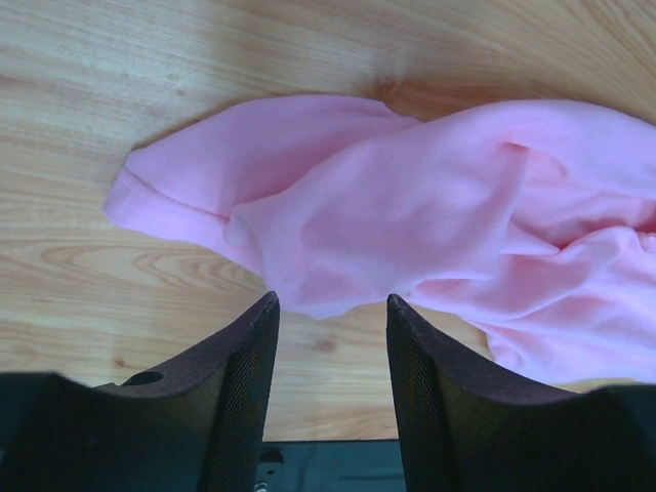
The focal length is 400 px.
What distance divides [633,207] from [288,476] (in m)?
0.346

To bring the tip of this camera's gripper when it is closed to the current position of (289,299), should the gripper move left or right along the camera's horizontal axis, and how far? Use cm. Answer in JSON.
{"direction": "left", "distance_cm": 2.1}

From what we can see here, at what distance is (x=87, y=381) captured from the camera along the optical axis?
0.253 m

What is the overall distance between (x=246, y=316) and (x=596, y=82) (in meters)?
0.217

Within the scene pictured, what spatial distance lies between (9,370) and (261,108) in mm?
217

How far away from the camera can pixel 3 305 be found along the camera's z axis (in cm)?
21.1

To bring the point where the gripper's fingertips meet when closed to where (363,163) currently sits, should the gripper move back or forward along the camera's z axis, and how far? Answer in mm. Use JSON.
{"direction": "forward", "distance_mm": 27}

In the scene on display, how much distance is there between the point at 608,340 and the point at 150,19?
0.353 meters

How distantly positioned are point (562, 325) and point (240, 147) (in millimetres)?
245

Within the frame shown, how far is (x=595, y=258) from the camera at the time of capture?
0.830ft

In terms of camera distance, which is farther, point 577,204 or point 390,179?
point 577,204

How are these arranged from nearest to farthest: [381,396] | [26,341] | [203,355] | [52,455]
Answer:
[52,455]
[203,355]
[26,341]
[381,396]

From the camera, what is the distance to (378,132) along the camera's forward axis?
0.613ft

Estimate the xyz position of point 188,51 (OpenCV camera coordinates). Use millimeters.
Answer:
(-60, -81, 163)

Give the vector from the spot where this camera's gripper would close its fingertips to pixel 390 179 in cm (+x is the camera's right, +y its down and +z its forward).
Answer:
(2.6, -5.1, 3.1)

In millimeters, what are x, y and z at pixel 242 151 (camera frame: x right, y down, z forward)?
(-43, -46, 186)

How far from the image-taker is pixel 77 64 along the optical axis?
0.158 metres

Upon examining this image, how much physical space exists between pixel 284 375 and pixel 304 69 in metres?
0.206

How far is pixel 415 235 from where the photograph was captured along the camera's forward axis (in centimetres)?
18.8

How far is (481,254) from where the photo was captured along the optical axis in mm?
187

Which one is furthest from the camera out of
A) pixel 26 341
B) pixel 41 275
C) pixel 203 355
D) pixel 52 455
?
pixel 26 341

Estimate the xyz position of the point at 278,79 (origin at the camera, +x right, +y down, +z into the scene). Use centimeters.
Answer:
(-2.5, -7.5, 17.7)

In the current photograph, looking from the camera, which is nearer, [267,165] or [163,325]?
[267,165]

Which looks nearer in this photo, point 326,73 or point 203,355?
point 203,355

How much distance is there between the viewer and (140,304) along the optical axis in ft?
0.750

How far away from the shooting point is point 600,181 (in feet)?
0.730

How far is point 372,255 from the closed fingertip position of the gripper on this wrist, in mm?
47
